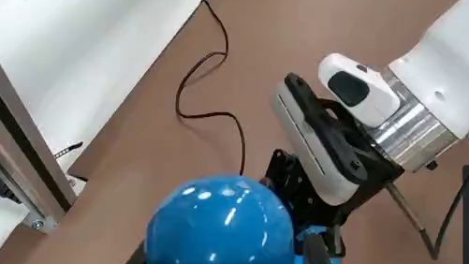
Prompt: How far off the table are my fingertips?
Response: 28 cm

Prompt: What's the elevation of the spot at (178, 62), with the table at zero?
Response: 0 cm

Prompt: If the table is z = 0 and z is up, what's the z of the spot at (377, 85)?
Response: 24 cm

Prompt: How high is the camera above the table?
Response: 44 cm

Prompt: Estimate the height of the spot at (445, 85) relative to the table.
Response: 26 cm

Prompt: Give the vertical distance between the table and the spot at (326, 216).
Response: 12 cm

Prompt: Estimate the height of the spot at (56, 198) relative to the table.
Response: 5 cm

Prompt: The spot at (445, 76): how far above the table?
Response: 26 cm

